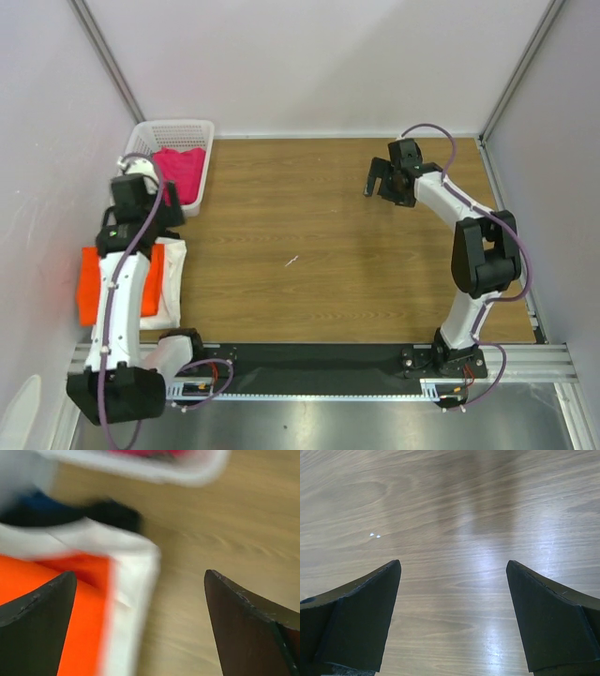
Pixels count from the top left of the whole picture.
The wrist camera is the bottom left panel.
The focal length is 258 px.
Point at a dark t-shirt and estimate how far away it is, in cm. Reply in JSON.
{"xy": [107, 513], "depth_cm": 33.2}
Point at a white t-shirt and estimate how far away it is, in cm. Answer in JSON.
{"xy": [131, 560], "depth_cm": 31.8}
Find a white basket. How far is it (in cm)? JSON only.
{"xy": [206, 457], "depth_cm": 26.2}
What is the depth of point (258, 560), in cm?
35.9
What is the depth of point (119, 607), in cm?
31.0
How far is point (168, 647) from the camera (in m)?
0.36
